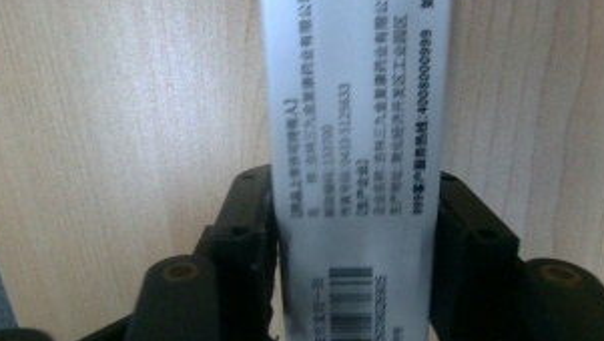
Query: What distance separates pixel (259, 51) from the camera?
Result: The range from the camera to pixel (259, 51) is 15.7 cm.
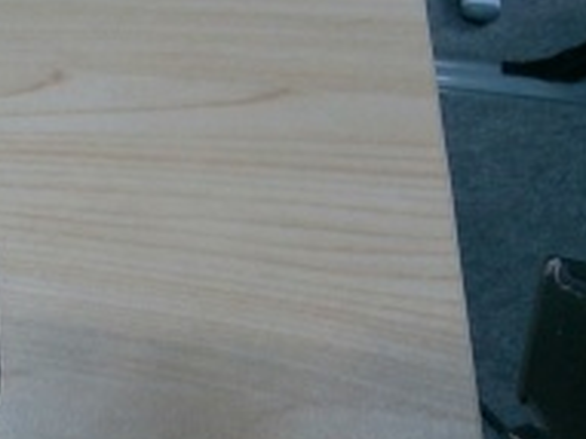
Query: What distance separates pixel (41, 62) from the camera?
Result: The range from the camera to pixel (41, 62) is 19.3 cm.
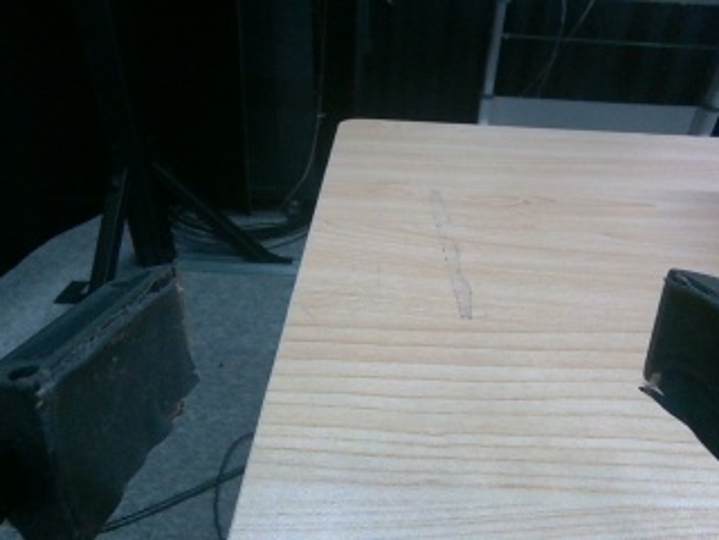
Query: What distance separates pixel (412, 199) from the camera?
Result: The range from the camera to pixel (412, 199) is 31.1 cm.
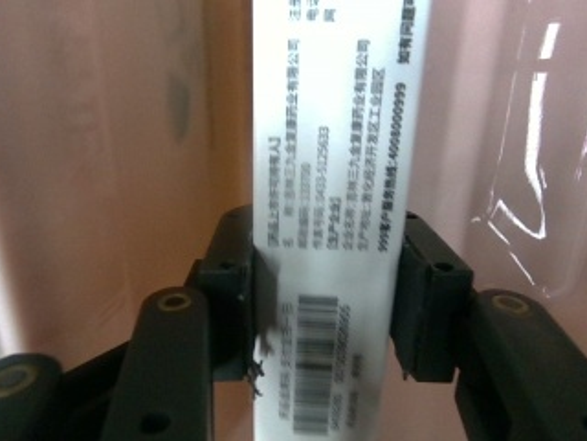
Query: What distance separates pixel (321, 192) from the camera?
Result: The range from the camera to pixel (321, 192) is 7.9 cm.
